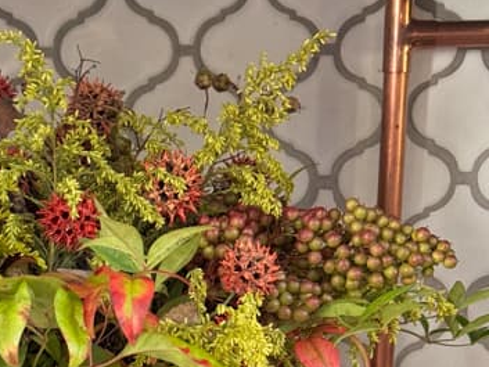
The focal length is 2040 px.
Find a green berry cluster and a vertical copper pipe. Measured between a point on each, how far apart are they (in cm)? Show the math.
Green berry cluster: pixel (327, 252), depth ≈ 106.5 cm
Vertical copper pipe: pixel (391, 207), depth ≈ 126.1 cm
Gap in the image plane ≈ 7.9 cm
Depth gap = 126.1 − 106.5 = 19.6 cm
Distance = √(gap in the image plane² + depth gap²) = √(7.9² + 19.6²) = 21.1 cm
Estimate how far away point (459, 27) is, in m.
1.25
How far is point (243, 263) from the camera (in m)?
1.03
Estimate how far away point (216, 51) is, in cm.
129.2
